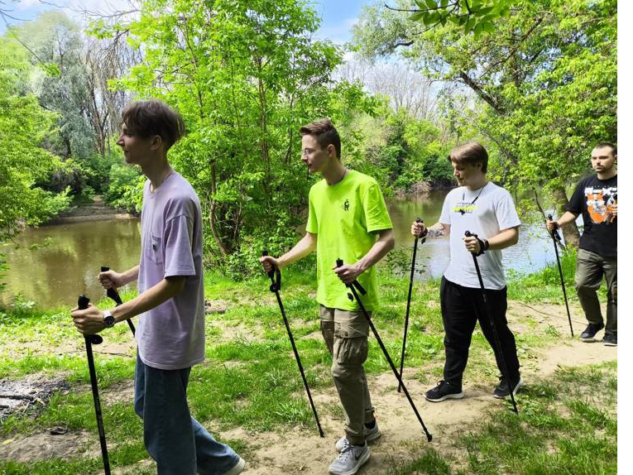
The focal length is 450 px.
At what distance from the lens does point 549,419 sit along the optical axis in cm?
308

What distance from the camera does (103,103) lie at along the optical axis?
23.3 meters

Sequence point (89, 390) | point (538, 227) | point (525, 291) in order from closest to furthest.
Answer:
1. point (89, 390)
2. point (525, 291)
3. point (538, 227)

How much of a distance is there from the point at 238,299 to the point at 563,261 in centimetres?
615

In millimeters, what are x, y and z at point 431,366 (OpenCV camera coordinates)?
(1084, 1215, 4321)

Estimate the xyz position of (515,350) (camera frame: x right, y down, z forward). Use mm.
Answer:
(1489, 848, 3455)

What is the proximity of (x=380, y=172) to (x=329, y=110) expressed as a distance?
1920mm

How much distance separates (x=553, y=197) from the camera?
1106 cm

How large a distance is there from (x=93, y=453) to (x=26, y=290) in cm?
1015

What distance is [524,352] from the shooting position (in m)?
4.62

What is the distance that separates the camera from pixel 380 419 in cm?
330

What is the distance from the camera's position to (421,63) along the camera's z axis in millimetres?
13433

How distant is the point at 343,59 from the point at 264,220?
3.65 meters

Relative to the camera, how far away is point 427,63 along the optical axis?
13.4 m

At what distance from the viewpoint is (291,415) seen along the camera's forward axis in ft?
10.9

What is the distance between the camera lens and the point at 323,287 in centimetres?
273

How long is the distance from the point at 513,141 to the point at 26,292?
12502mm

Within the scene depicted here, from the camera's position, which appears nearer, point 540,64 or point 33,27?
point 540,64

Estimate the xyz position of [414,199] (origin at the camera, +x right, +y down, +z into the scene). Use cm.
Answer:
(456, -180, 2137)

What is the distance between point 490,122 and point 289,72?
19.9 feet

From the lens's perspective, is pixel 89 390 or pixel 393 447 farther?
pixel 89 390

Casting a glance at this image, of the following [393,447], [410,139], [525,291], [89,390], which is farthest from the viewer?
[410,139]
